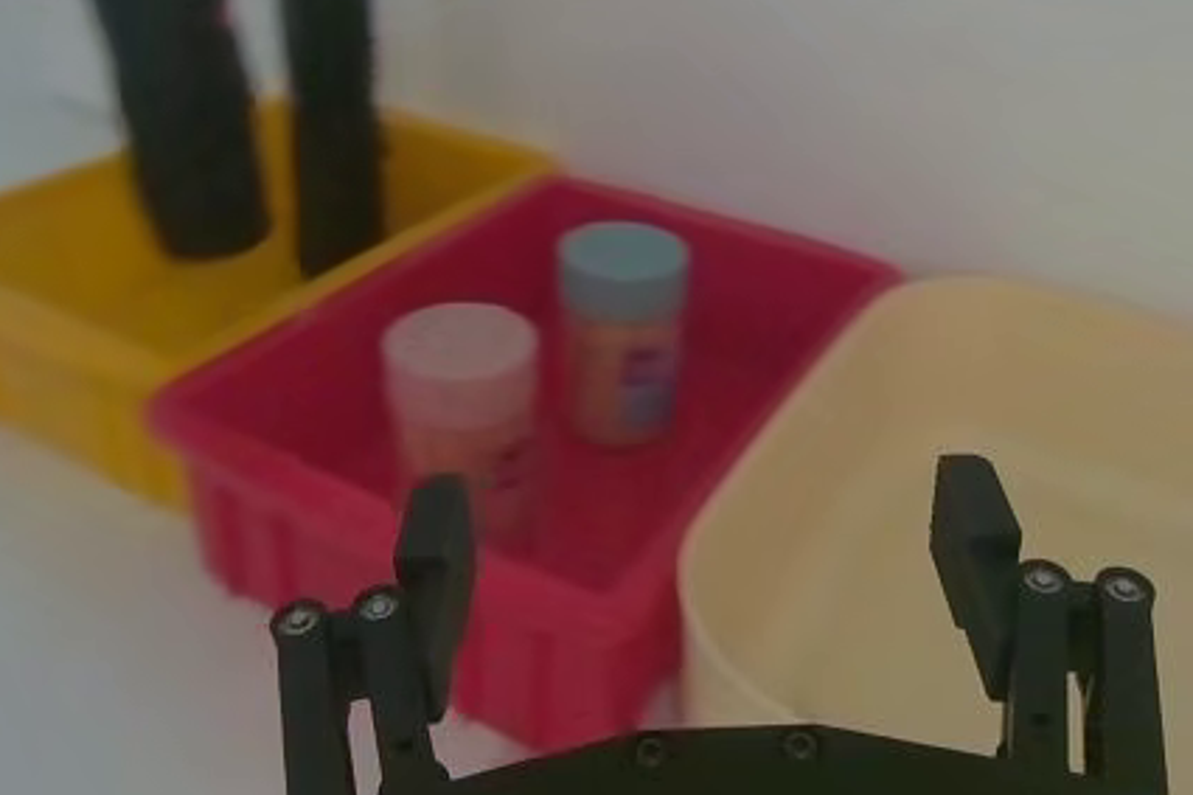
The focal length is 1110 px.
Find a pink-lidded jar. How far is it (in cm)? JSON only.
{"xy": [464, 363], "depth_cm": 35.0}
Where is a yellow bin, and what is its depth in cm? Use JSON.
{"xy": [57, 318], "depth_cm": 38.1}
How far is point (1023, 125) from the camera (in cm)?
43.2
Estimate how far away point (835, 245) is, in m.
0.479
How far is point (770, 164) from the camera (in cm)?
49.3
